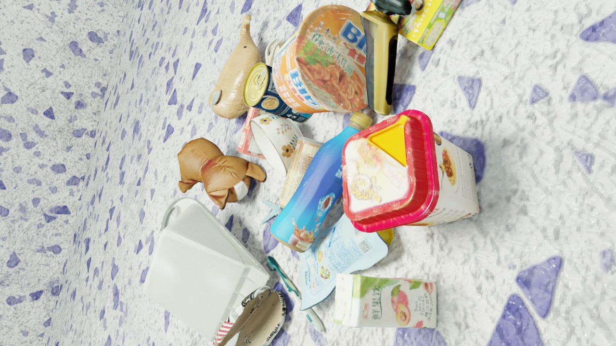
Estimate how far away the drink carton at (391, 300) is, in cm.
47.9
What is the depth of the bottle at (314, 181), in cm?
64.1
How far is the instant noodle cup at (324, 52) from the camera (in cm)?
65.6
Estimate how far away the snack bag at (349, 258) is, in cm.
62.1
